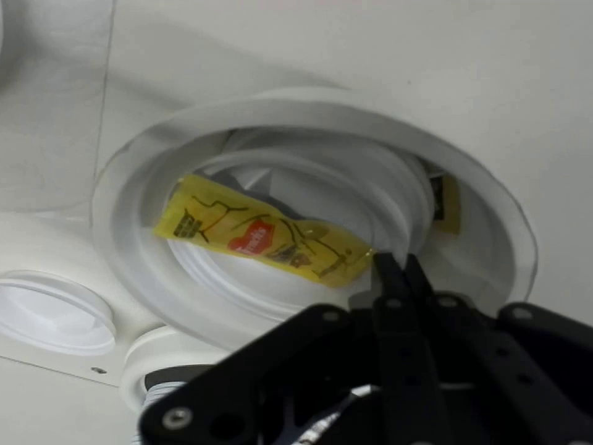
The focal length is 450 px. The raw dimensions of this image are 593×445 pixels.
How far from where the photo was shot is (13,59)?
0.557ft

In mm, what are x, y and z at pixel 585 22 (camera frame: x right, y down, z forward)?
(83, -58, 128)

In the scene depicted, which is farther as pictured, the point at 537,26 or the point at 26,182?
the point at 26,182

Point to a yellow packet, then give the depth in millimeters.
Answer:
[270, 232], 170 millimeters

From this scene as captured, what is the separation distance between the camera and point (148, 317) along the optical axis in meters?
0.318

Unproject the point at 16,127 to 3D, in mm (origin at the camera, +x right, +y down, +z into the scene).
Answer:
(-118, -40, 196)

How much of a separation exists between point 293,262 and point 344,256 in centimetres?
2.0

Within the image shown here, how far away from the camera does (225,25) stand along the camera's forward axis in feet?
0.495

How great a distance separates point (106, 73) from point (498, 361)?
6.36 inches

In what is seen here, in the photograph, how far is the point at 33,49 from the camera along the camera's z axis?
166mm

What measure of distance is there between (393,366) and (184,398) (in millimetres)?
43

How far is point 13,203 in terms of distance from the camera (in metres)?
0.236

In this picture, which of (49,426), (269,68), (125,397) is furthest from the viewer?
(49,426)

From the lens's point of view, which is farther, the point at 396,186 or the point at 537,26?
the point at 396,186

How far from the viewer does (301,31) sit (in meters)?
0.147

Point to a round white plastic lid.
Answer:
(293, 170)

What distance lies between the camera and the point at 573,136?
15.8cm

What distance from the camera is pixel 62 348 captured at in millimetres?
364

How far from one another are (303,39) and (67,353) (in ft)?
1.082
